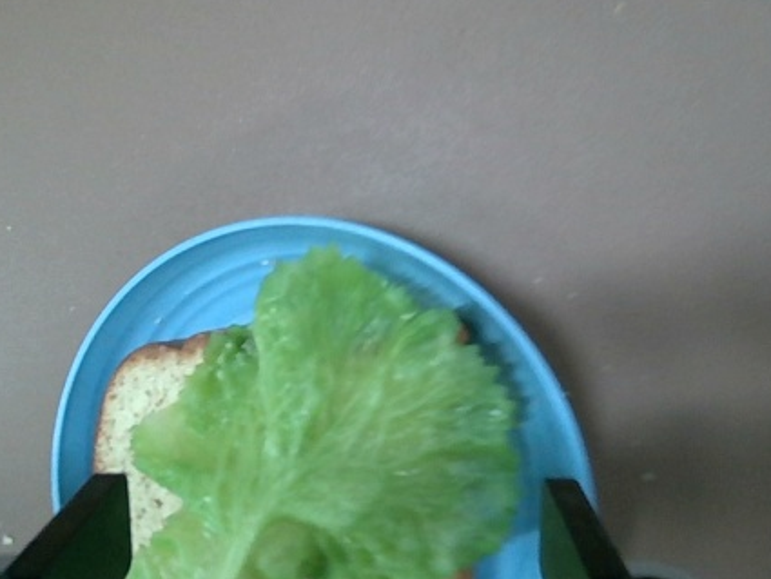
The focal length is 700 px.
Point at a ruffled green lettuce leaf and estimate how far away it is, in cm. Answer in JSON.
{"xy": [351, 427], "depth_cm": 21.6}
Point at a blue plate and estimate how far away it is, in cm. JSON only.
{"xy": [176, 287], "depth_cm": 26.5}
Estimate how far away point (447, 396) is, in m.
0.222
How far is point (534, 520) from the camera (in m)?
0.233
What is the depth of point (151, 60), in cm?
28.3
